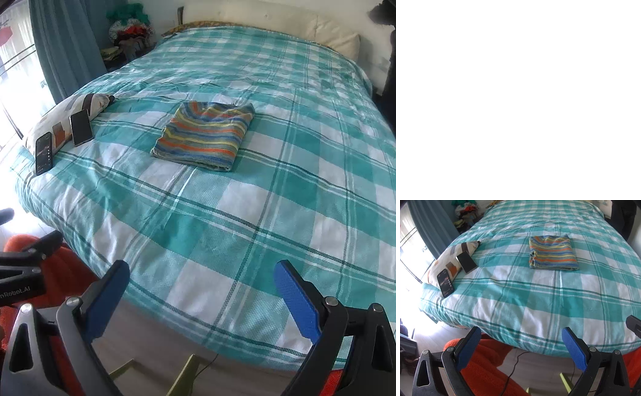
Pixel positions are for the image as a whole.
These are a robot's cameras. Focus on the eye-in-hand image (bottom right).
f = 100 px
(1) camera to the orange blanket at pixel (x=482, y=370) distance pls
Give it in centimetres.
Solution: 18 centimetres.
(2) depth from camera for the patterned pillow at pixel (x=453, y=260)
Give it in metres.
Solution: 0.46 metres.
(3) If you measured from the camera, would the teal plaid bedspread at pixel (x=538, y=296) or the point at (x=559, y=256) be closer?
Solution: The teal plaid bedspread at pixel (x=538, y=296).
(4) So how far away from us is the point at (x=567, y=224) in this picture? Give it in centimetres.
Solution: 56 centimetres.
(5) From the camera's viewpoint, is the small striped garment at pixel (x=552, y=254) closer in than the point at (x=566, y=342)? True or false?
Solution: False.
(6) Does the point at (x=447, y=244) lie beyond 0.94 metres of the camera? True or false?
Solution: True.
